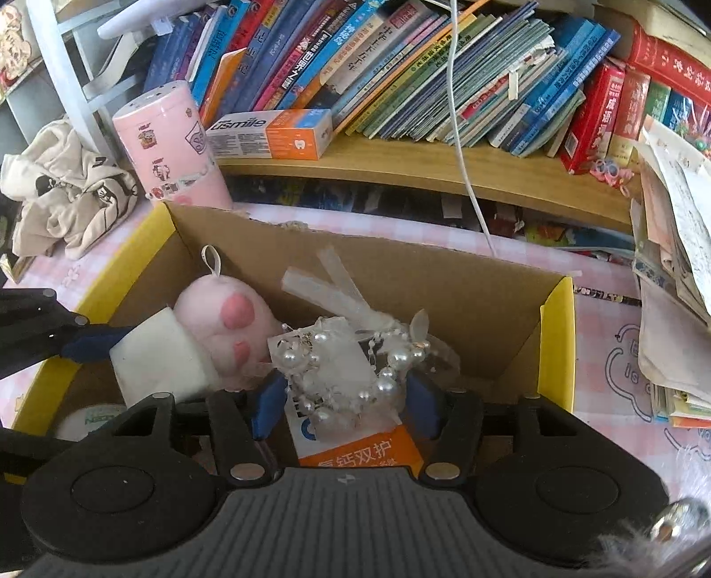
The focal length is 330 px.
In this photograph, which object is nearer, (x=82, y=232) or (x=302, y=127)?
(x=302, y=127)

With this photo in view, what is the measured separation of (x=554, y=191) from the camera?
0.28m

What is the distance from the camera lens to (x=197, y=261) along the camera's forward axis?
0.743ft

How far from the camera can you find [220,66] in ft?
1.00

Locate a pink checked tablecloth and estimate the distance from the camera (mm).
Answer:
(600, 320), 233 mm

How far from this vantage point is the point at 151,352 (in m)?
0.13

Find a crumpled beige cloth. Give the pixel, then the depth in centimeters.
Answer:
[67, 187], 34.1 centimeters

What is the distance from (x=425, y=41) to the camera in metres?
0.24

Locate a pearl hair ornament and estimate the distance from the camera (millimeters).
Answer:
(351, 360), 140 millimeters

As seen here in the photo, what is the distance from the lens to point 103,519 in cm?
3.5

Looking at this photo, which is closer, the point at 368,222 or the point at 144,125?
the point at 144,125

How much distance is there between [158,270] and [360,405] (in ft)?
0.51

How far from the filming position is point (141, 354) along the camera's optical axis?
13.2cm

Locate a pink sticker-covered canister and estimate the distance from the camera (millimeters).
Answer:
[173, 151], 258 millimeters

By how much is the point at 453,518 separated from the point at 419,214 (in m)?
0.42

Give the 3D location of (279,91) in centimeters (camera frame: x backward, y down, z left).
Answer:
(-33.1, -23.9, 7.4)

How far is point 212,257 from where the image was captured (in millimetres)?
213

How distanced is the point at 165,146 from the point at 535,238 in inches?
17.94

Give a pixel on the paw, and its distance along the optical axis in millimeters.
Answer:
(227, 329), 183 millimeters

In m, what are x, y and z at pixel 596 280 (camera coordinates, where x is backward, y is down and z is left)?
(-0.258, -0.015, -0.250)

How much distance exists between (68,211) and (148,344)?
0.39 meters

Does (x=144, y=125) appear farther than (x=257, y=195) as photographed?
No
